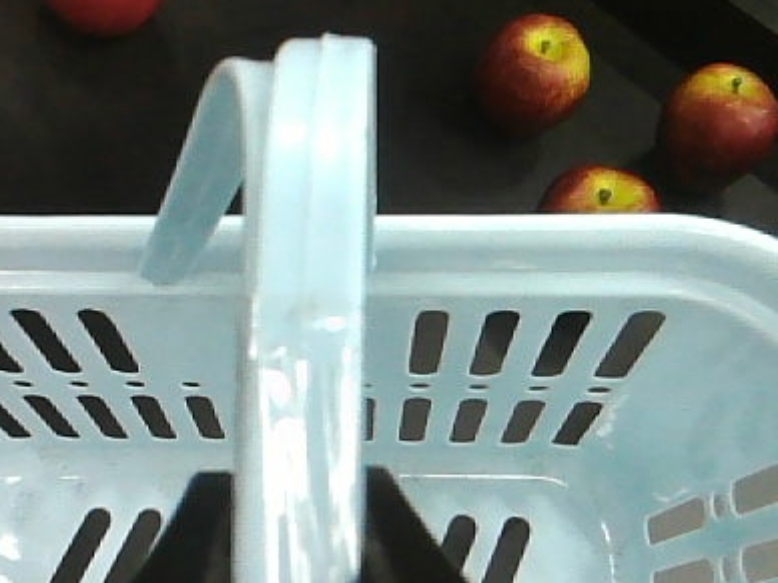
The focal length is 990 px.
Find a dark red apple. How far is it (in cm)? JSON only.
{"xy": [720, 119], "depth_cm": 62.3}
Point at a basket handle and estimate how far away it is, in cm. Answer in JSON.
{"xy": [287, 125], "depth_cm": 11.4}
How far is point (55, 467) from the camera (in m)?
0.35
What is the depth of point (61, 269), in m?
0.24
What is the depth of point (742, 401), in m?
0.24
